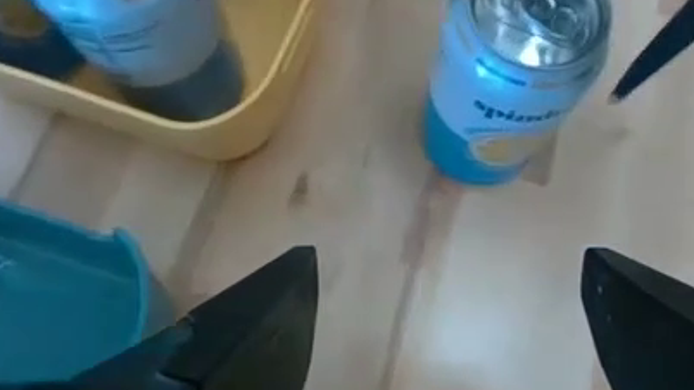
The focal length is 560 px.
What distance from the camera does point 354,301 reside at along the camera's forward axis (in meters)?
0.29

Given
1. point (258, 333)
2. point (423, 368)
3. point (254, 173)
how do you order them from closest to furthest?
point (258, 333) < point (423, 368) < point (254, 173)

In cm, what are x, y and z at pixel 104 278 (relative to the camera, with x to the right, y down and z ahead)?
(-11.9, 4.1, 29.0)

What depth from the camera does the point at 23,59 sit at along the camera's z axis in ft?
0.95

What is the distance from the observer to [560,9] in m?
0.20

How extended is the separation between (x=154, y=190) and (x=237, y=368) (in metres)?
0.25

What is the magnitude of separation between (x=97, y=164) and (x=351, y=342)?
16.5 centimetres

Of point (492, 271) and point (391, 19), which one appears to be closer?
point (492, 271)

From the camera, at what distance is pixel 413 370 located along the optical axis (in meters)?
0.28

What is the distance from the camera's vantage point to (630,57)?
1.057 ft

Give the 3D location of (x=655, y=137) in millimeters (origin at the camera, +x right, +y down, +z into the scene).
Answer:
(179, -33, 307)

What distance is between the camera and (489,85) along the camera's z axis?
20.1 centimetres

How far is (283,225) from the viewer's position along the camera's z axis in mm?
299

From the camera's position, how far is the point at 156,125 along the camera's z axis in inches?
9.27

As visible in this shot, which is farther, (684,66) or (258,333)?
(684,66)

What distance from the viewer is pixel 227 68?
0.28 m

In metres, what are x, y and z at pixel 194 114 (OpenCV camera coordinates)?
(-0.076, -0.041, 0.288)

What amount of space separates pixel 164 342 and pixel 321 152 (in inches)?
9.59

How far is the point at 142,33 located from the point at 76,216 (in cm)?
12.6

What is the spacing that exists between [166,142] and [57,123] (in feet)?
0.28

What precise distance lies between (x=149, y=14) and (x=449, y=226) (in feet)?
0.57

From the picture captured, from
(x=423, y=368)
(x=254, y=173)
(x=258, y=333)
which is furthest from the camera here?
(x=254, y=173)

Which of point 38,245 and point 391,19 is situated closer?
point 38,245
